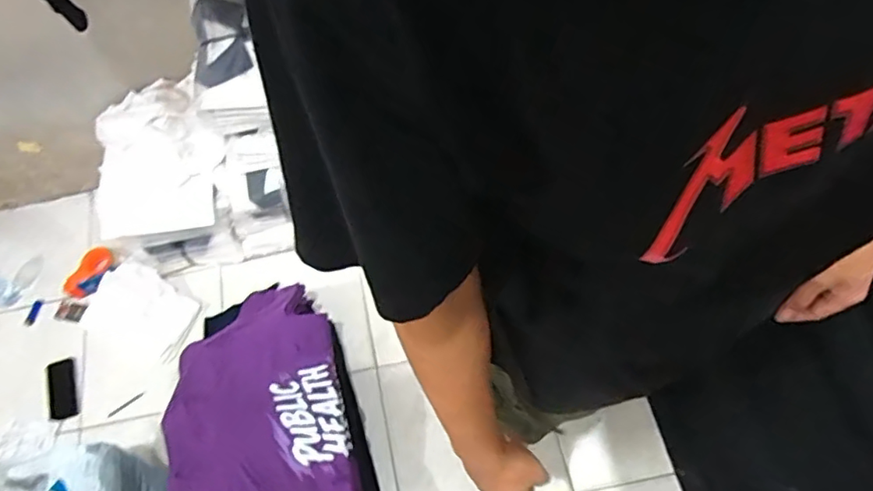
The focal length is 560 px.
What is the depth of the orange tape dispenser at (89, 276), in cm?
153.3
